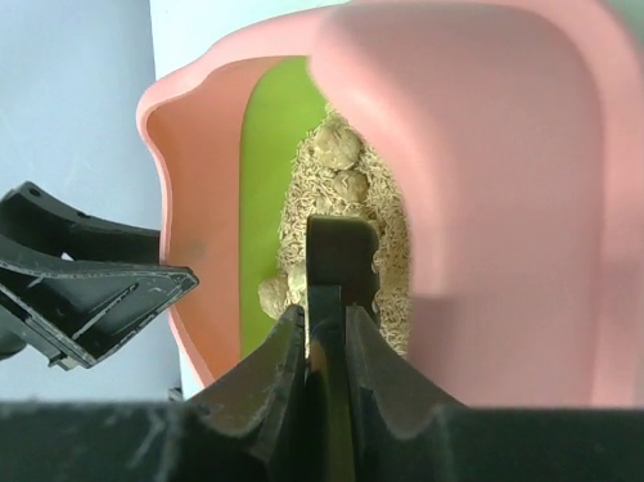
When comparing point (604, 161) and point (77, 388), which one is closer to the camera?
point (604, 161)

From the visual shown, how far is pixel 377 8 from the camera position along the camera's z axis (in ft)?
0.494

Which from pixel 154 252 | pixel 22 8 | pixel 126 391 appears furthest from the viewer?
pixel 126 391

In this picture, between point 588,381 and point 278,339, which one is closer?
point 278,339

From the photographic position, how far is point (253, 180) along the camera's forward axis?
0.362m

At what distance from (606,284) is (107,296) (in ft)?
0.845

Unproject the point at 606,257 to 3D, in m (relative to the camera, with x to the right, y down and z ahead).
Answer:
(0.087, 0.005, 0.150)

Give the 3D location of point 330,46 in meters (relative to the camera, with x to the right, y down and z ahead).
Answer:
(0.002, -0.052, 0.135)

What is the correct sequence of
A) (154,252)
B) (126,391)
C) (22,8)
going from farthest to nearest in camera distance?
(126,391) → (22,8) → (154,252)

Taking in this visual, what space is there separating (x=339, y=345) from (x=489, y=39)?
0.099 m

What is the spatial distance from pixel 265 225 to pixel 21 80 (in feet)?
1.844

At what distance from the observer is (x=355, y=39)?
13.5 centimetres

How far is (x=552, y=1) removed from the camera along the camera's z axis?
16.0 cm

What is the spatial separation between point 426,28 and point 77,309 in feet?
0.825

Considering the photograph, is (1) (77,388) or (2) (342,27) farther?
(1) (77,388)

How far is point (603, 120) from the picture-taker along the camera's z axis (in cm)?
14.8

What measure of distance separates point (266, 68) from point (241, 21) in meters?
0.231

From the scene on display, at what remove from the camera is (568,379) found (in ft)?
0.494

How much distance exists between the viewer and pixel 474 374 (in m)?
0.138

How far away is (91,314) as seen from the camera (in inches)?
11.68

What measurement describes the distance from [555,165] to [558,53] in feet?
0.122

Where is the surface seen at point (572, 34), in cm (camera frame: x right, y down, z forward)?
(7.8, -6.5, 15.5)

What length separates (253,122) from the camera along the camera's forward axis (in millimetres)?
346
